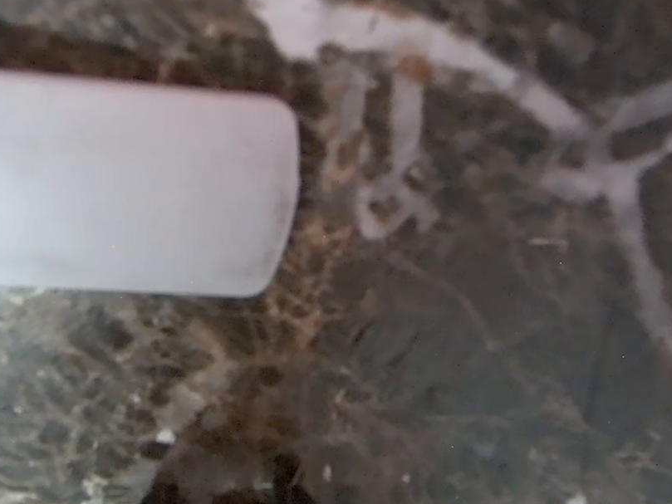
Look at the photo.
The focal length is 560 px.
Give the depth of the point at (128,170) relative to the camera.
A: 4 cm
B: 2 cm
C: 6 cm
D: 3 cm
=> C
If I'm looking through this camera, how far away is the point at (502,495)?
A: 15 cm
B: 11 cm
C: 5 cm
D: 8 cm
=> B
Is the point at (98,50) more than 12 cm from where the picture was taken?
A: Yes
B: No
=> B
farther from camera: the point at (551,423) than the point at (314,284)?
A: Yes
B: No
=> A
